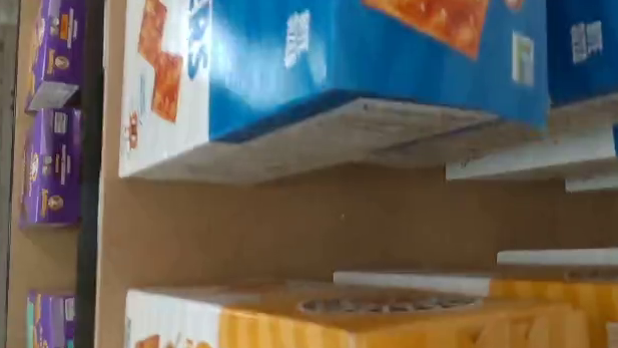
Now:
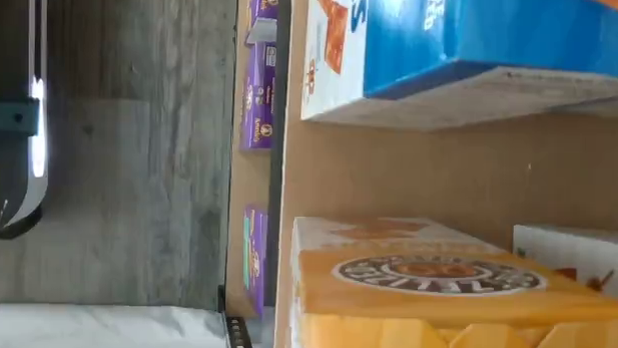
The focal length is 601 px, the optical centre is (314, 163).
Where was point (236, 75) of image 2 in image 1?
[15, 145]
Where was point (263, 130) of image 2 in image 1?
[52, 203]
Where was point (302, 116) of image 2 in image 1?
[121, 173]
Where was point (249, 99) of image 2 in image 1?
[34, 169]
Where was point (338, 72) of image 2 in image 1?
[171, 121]
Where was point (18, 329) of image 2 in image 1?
out of view
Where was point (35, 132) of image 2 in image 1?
out of view
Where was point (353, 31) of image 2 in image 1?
[191, 78]
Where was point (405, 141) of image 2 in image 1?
[229, 197]
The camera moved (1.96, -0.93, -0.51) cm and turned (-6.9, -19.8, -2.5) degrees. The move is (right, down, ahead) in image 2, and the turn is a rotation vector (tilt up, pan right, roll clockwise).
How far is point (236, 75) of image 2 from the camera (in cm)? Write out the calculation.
Match in image 1: (15, 145)
Lens distortion: small
Corrected for the turn = (15, 145) rotated by (6.9, 19.8, 2.5) degrees = (245, 69)
Shift in x = 245 - 236 = 9 px, too small to triangulate
Estimated depth ≈ 100.2 cm
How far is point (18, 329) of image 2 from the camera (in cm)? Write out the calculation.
Match in image 1: out of view, so can't triangulate
Estimated depth ≈ 95.5 cm
